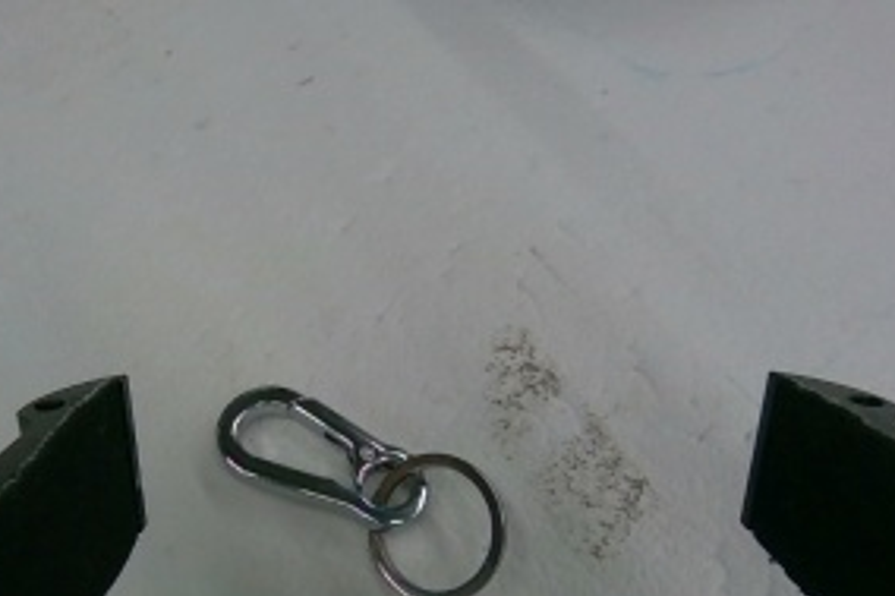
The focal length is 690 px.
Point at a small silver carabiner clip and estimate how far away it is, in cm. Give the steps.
Position in the image: (370, 455)
Endpoints: (221, 414), (426, 497)
Apparent span = √((426 - 221)² + (497 - 414)²) = 221 px
True span ≈ 4.9 cm
Depth = focal length · true span / apparent span = 690 · 4.9 / 221 = 15.3 cm
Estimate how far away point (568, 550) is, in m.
0.148
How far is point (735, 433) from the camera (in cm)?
15.7
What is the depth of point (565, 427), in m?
0.159
